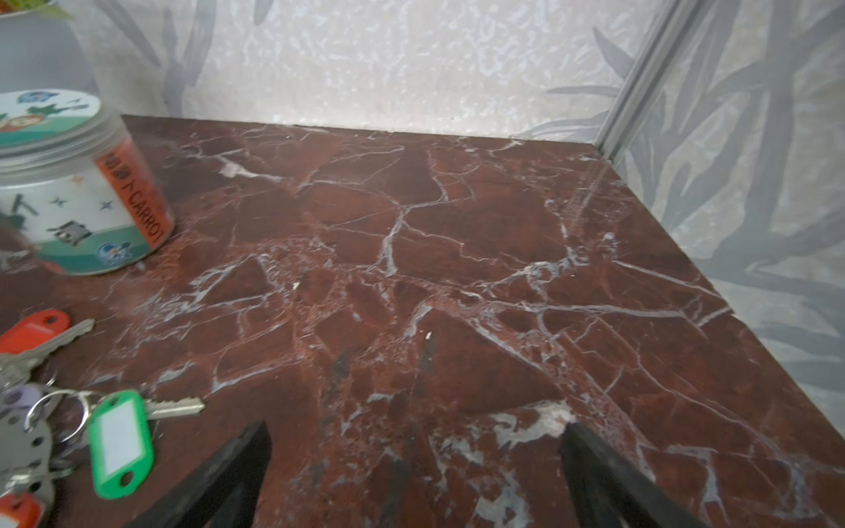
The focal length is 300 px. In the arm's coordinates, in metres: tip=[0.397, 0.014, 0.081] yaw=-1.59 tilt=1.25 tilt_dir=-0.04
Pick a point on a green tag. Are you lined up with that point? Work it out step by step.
Green tag: pixel (119, 430)
Where the gripper would land if lowered vertically: (399, 486)
Gap right in the picture ~ -0.141 m
Gap up in the picture ~ 0.020 m
Picture right, in the arm's axes = (cos(yaw), sin(yaw)) = (cos(-1.59), sin(-1.59)) = (-0.019, -1.000)
Picture up, in the arm's axes = (-sin(yaw), cos(yaw)) = (1.000, -0.019)
Move = gap right * picture right + gap up * picture up = -0.141 * (-0.019, -1.000) + 0.020 * (1.000, -0.019) = (0.023, 0.141) m
New position = tip + move = (0.397, 0.014) + (0.023, 0.141) = (0.420, 0.155) m
Length of the move = sqrt(0.023**2 + 0.141**2) = 0.143 m
Lined up (within 0.02 m)? 0.143 >= 0.02, so no
